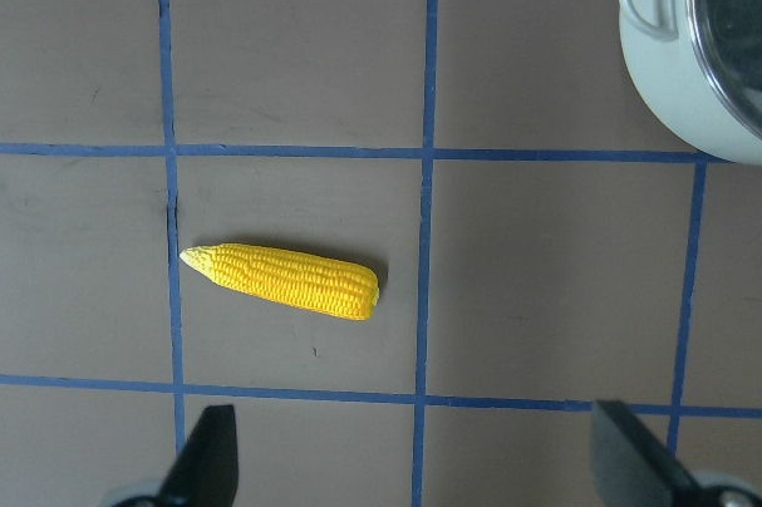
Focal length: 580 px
Input: The corn — how far ahead of the fingertips along the approach axis? In inches, please. A rough figure will do. Tell me briefly.
Output: Approx. 14 in.
Input: Is the corn left or right of the robot hand? Tell me briefly.
Output: Left.
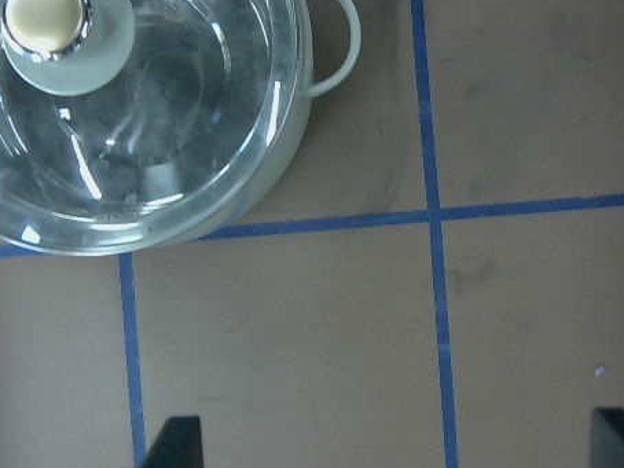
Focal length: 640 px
Input: The lid at (x=176, y=108) — how far ahead of the fingertips along the approach axis? In inches, please. A rough figure will do. Tell me briefly.
Output: Approx. 12 in.
Input: Is the lid at (x=176, y=108) left or right of the robot hand? Tell me briefly.
Output: Left.
